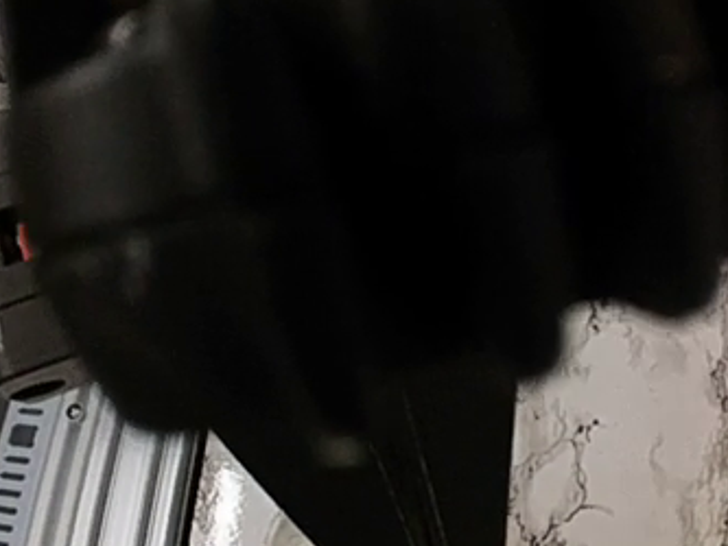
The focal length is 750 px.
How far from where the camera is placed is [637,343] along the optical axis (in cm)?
44.4

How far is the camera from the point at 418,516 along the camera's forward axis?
9.8 cm

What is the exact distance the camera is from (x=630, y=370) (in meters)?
0.43

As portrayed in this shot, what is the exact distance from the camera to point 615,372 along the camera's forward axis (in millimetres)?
433

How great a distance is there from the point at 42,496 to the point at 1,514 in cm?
3.0

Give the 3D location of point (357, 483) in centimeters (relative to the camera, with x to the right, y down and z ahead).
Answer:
(-0.1, 2.6, 9.3)

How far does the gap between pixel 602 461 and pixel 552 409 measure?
43 millimetres

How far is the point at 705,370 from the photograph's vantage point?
427 mm

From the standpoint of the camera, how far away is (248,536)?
1.284ft

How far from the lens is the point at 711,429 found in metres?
0.40

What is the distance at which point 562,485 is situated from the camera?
39.3 centimetres

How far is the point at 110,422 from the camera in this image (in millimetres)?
437

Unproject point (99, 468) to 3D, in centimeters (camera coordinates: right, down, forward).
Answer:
(-15.8, 11.4, 42.0)

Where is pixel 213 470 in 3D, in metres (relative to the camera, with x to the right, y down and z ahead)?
(-0.087, 0.111, 0.415)
